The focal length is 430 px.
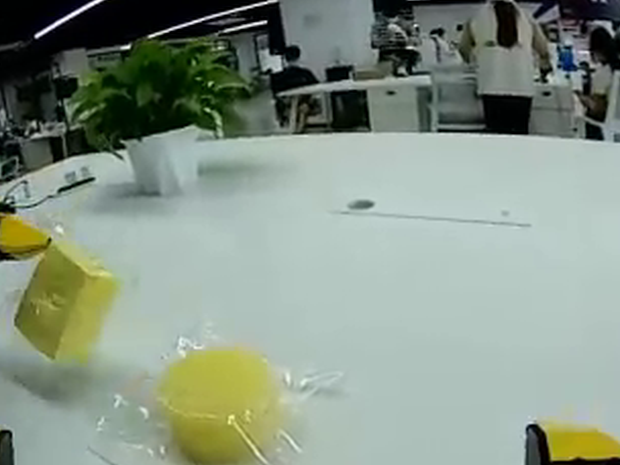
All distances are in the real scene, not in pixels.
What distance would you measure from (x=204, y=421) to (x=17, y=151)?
6.106m

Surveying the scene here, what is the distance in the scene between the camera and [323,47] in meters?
5.131

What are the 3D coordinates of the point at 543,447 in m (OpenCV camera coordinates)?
(0.059, 0.052, 0.086)

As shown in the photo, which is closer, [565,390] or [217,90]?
[565,390]

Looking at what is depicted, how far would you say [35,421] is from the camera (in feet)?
0.882

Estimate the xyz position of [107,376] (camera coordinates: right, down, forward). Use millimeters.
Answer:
(-171, 123, 323)

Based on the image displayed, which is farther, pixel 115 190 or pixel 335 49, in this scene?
pixel 335 49

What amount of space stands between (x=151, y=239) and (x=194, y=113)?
0.967 feet

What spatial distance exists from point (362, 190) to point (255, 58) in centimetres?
547.1

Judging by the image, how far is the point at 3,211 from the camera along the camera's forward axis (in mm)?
961

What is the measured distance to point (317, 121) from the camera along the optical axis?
163.00 inches

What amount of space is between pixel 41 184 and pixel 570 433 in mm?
1544

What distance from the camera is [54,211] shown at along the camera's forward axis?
35.45 inches

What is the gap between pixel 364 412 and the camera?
0.266 m

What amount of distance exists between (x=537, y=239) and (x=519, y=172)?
0.992 ft

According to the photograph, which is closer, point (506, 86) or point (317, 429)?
point (317, 429)

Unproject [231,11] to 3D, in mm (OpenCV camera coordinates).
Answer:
(-1028, -3087, 5351)

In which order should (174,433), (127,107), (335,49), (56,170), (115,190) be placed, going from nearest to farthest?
(174,433) < (127,107) < (115,190) < (56,170) < (335,49)

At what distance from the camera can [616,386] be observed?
23.5 cm

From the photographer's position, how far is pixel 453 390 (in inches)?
10.64

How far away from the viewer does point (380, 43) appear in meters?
4.120

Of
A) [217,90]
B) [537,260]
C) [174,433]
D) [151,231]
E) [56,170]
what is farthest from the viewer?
[56,170]

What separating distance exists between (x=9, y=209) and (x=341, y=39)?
4838 millimetres
